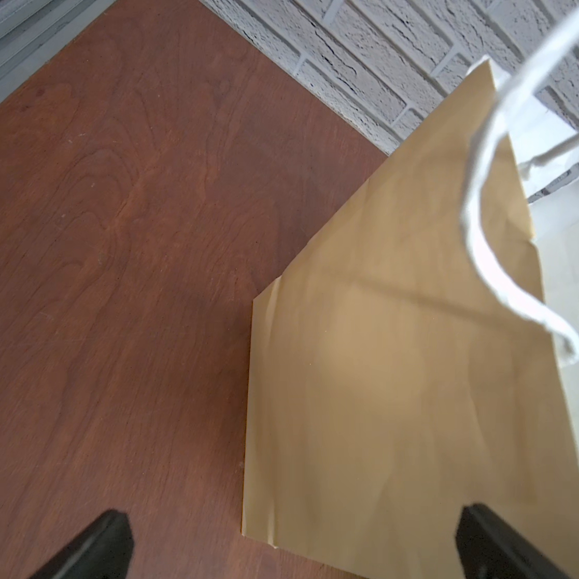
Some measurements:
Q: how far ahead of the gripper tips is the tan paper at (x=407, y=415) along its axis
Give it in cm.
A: Roughly 5.4 cm ahead of the tips.
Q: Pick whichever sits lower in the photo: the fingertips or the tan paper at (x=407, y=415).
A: In the photo, the fingertips appear lower than the tan paper at (x=407, y=415).
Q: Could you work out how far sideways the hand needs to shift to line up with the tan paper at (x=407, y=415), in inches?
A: About 1.8 in to the right.
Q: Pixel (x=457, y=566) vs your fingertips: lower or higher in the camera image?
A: Pixel (x=457, y=566) is lower in the camera image.
